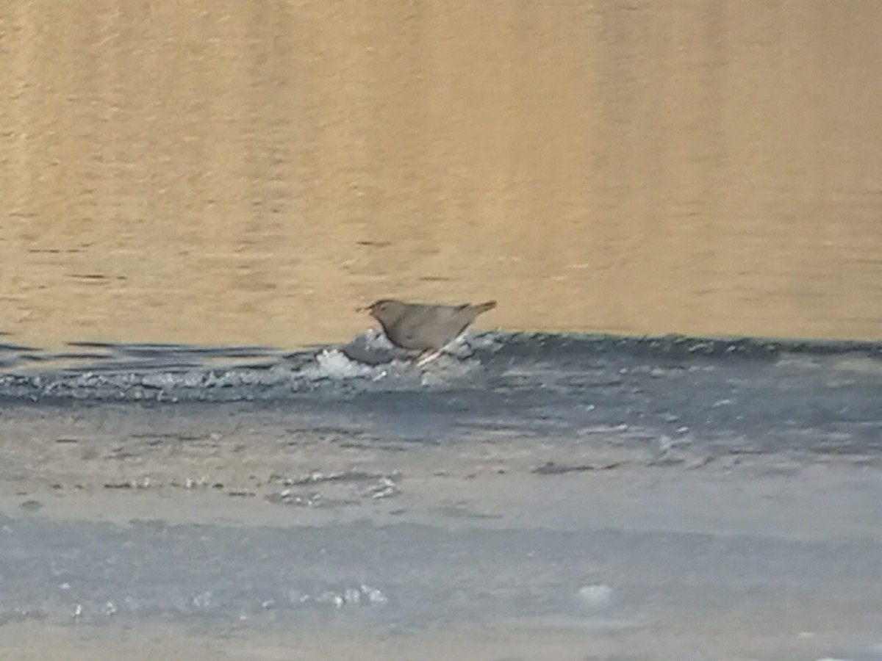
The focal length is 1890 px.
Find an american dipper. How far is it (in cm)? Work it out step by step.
Location: (423, 323)
Edges: (381, 323), (494, 305)
Size in the image = sqrt((494 - 381)^2 + (323 - 305)^2) = 114 px
Physical size: about 14.5 cm
Depth = focal length * physical size / size in the image = 1890 * 14.5 / 114 = 240.4 cm
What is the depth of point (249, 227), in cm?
242.1
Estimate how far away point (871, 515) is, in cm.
231.8
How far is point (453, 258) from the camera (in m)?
2.417
